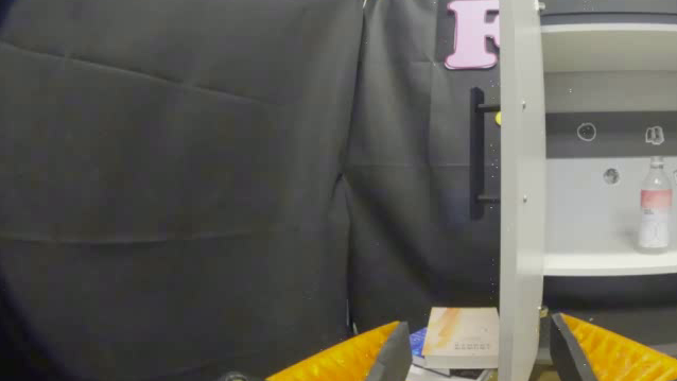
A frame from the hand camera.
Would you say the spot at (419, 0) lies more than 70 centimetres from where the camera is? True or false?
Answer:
true
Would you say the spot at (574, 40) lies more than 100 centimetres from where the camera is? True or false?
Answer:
false
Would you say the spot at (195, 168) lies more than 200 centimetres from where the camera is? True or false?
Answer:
false
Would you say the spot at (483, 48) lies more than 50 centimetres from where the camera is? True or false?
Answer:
true
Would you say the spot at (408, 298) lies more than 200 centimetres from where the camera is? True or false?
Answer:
false
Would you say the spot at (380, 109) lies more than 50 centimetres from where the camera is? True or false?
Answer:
true
